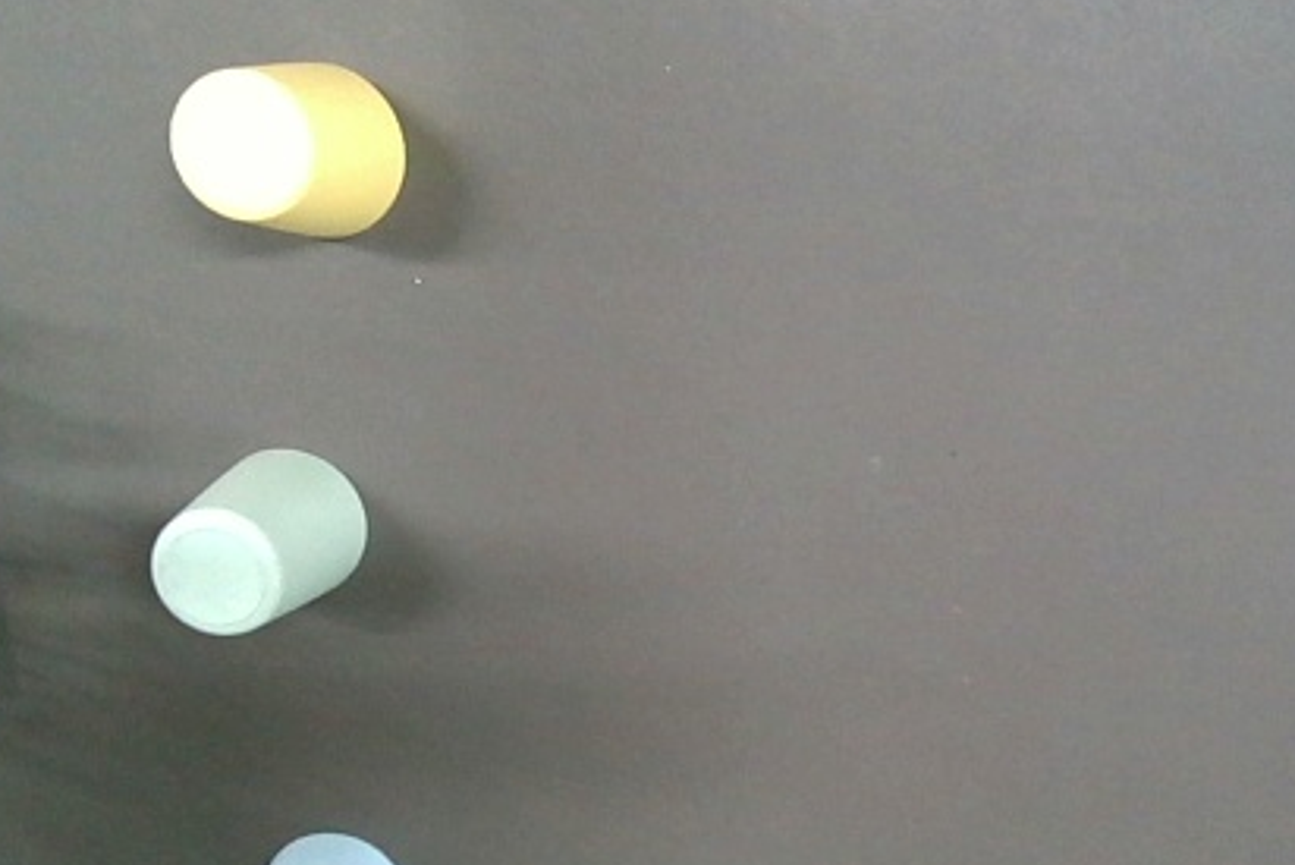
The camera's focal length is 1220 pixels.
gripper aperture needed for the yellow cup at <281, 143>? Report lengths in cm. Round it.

about 6 cm

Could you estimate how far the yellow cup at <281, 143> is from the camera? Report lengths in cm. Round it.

about 46 cm

